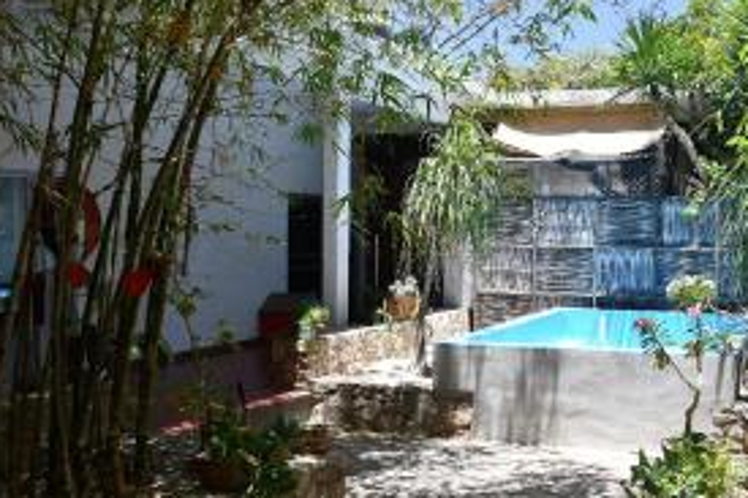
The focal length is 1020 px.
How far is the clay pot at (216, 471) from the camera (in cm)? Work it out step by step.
Edges: (193, 472), (248, 476)
Real size ≈ 25.9 cm
Size in the image = √((248 − 193)² + (476 − 472)²) = 55 px
Distance = focal length × real size ÷ size in the image = 1020 × 25.9 ÷ 55 = 480.3 cm
